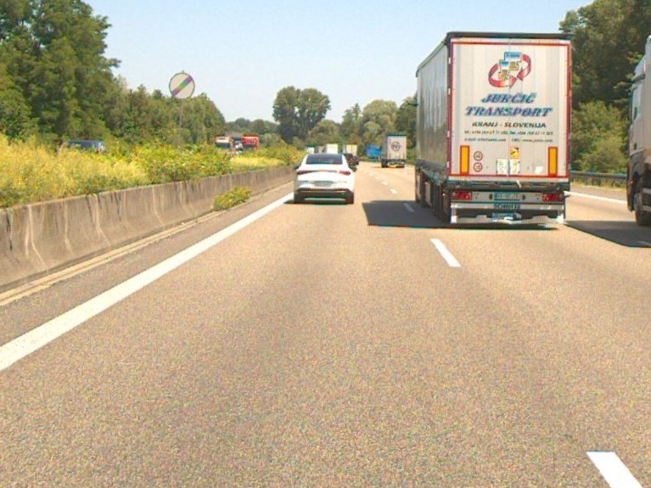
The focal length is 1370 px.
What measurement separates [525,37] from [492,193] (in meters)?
4.54

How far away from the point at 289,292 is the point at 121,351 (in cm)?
476

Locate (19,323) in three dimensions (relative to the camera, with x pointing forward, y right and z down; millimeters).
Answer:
(12316, -2699, 669)

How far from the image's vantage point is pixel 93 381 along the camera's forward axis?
30.4 ft

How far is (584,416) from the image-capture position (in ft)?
27.0

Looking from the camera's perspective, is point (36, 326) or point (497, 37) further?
point (497, 37)

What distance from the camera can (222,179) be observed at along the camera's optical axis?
126 feet

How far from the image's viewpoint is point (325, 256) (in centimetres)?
2064

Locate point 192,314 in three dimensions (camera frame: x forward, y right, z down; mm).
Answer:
(13162, -1263, 632)

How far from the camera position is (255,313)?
1330cm

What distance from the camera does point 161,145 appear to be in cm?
3104

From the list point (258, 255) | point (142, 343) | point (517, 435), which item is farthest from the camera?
point (258, 255)

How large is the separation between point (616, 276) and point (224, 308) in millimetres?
6129

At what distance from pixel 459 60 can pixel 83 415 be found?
19685 millimetres

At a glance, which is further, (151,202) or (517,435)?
(151,202)

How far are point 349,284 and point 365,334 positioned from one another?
14.4 ft

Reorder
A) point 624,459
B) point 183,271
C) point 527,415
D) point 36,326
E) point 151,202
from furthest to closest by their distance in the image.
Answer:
point 151,202, point 183,271, point 36,326, point 527,415, point 624,459

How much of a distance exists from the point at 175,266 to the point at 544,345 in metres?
8.47

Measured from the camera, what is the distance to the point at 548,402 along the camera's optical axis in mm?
8440

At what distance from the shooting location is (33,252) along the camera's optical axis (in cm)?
1667

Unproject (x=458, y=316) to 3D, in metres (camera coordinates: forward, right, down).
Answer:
(13.08, 1.27, 0.65)

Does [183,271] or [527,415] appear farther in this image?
[183,271]

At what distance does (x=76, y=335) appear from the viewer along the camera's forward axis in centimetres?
1157
